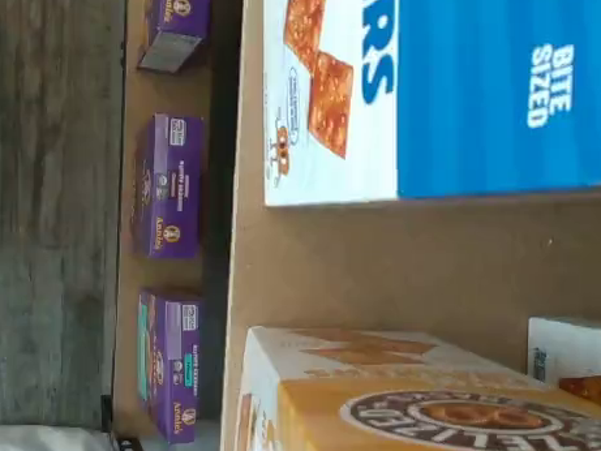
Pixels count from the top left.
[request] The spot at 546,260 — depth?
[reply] Its depth is about 35.2 centimeters.
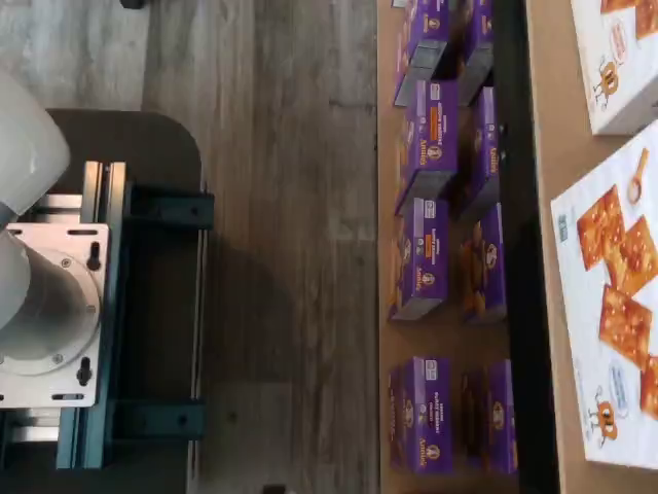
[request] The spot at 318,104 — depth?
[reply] Its depth is about 118.6 centimeters.
